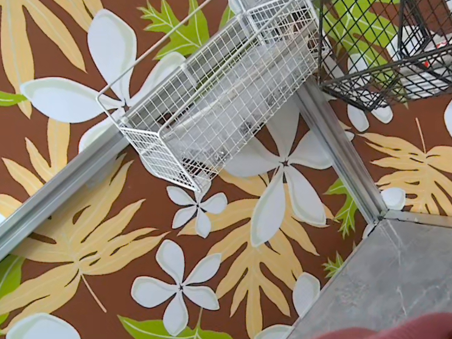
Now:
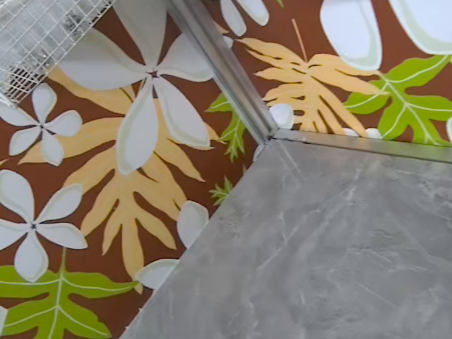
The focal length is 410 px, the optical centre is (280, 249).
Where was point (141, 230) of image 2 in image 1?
[263, 296]
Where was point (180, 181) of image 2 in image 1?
[298, 254]
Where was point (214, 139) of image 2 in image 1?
[329, 218]
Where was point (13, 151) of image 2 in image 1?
[175, 225]
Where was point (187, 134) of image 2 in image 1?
[307, 213]
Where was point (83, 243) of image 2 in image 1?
[216, 304]
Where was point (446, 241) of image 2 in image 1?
out of view
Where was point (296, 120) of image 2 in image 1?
[407, 203]
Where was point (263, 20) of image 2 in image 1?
[387, 118]
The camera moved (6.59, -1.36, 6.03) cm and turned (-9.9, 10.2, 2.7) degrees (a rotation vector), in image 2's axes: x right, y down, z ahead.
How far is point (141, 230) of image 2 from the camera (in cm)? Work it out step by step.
Same point in image 1: (263, 296)
Lens distortion: small
Corrected for the turn = (263, 296) rotated by (9.9, -10.2, -2.7) degrees = (189, 228)
Shift in x = 189 - 141 = 48 px
Pixels from centre = 189 - 280 = -91 px
Depth = (focal length · move right - pixels from centre · move ahead) / shift = (410 · 6.59 - (-91) · 6.03) / 48 = (2701.9 - (-548.73)) / 48 = 3250.63 / 48 = 67.7 cm
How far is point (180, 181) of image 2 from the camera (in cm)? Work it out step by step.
Same point in image 1: (298, 254)
Lens distortion: small
Corrected for the turn = (298, 254) rotated by (9.9, -10.2, -2.7) degrees = (223, 183)
Shift in x = 223 - 180 = 43 px
Pixels from centre = 223 - 280 = -57 px
Depth = (focal length · move right - pixels from centre · move ahead) / shift = (410 · 6.59 - (-57) · 6.03) / 43 = (2701.9 - (-343.71)) / 43 = 3045.61 / 43 = 70.8 cm
